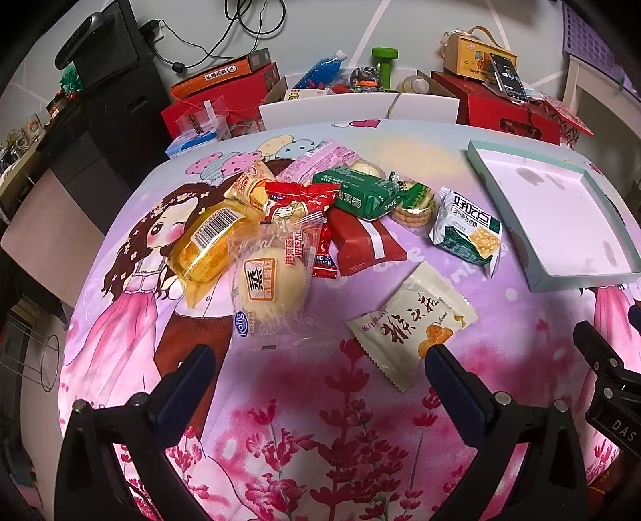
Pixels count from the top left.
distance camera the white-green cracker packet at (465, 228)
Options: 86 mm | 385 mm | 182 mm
182 mm
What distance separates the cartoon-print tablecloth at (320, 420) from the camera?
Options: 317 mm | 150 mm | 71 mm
150 mm
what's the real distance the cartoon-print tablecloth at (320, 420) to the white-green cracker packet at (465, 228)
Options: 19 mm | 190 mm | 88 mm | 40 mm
190 mm
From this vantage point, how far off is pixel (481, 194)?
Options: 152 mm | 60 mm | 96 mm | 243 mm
243 mm
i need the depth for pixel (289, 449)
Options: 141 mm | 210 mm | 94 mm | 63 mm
141 mm
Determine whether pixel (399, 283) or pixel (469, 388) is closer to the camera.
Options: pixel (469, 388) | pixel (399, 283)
pixel (469, 388)
